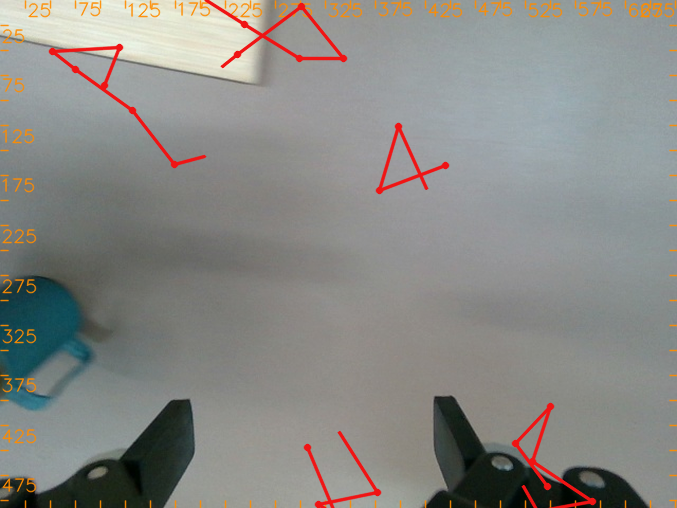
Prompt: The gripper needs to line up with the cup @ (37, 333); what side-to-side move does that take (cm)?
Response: 23 cm to the left

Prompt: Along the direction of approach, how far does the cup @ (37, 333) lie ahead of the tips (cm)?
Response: 17 cm

